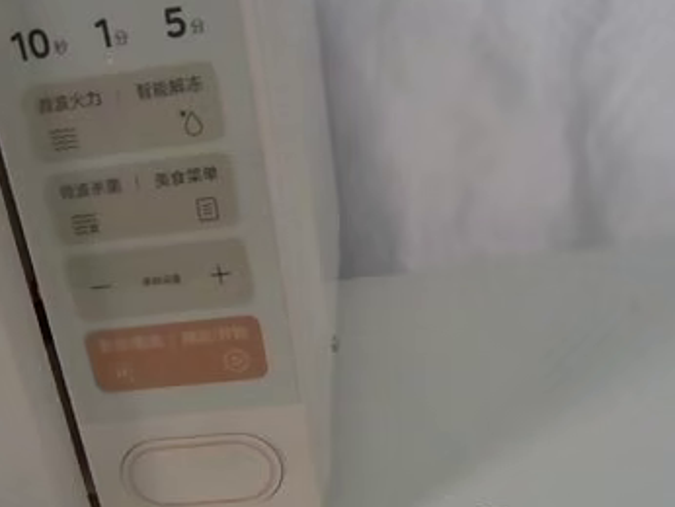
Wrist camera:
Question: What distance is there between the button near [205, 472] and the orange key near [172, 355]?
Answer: 4.6 cm.

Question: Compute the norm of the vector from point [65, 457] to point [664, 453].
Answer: 23.4 cm.

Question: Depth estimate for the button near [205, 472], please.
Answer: 26.2 cm.

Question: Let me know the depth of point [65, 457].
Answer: 26.5 cm.

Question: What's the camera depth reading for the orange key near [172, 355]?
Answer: 24.6 cm.

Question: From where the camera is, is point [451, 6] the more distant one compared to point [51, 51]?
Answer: Yes.

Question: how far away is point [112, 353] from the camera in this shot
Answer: 24.6 cm.

